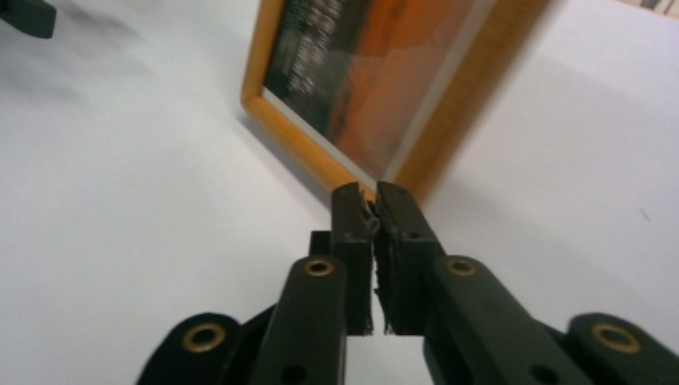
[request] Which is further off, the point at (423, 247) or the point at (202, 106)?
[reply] point at (202, 106)
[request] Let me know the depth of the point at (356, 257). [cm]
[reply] 7.5
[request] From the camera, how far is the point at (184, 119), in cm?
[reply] 21.3
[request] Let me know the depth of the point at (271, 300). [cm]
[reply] 14.6
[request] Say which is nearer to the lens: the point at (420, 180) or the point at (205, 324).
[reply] point at (205, 324)
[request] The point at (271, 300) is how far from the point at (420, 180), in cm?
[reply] 8.1
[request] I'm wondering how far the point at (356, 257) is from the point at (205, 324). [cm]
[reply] 3.2
